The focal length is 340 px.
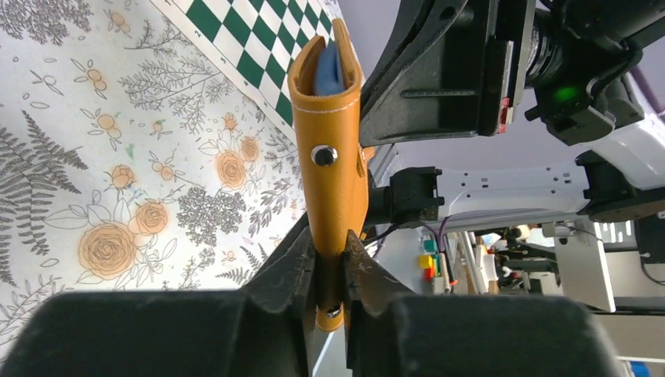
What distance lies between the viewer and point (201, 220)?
12.71 inches

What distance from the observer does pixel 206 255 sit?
320 millimetres

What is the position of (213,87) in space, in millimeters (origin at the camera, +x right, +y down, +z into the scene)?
(-130, -113, 364)

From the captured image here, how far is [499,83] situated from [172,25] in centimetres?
30.9

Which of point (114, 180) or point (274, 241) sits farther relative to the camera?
point (274, 241)

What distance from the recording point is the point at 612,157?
1.162 ft

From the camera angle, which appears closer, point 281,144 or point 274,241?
point 274,241

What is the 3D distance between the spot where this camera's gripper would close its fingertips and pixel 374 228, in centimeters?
50.2

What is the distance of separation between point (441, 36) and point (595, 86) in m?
0.151

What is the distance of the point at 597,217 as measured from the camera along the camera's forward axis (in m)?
0.445

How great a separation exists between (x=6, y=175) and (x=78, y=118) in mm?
60

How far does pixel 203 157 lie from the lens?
0.337 meters

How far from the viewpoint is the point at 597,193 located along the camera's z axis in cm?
43.9

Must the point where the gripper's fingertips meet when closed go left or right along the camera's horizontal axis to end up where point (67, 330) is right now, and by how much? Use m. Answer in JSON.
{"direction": "left", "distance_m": 0.023}

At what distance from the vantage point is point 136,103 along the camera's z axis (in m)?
0.285

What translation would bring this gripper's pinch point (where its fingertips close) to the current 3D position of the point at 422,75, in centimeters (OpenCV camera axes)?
(4.8, -7.9, 2.6)

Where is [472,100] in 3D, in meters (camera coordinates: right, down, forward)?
(0.077, -0.051, 0.188)

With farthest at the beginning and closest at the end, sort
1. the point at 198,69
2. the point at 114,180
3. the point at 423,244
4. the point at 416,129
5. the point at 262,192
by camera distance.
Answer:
the point at 423,244 > the point at 262,192 > the point at 198,69 > the point at 114,180 > the point at 416,129

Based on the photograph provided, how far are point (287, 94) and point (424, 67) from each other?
1.096ft

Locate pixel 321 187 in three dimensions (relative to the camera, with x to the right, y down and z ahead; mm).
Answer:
(-4, -1, 95)

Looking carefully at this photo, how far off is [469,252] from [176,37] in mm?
1336

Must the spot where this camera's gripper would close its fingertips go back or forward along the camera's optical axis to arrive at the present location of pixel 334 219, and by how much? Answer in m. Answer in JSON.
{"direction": "back", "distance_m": 0.046}

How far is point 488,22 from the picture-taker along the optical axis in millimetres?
172

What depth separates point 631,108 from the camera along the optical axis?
10.36 inches

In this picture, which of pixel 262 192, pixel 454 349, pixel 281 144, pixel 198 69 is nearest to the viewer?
pixel 454 349

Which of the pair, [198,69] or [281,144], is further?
[281,144]

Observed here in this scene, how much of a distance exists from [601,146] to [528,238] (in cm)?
113.7
